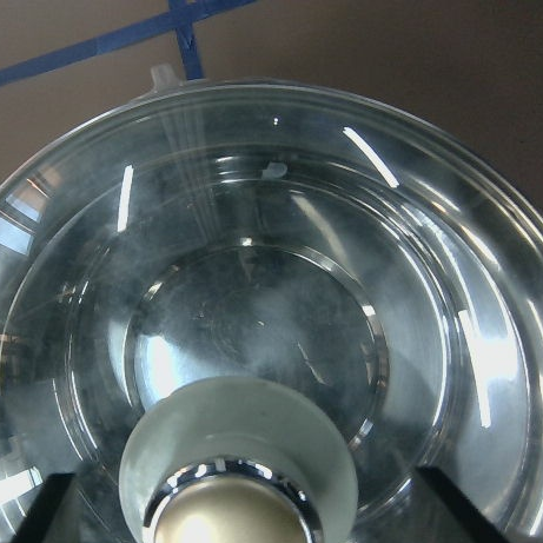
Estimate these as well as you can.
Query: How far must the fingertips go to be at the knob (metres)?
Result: 0.030 m
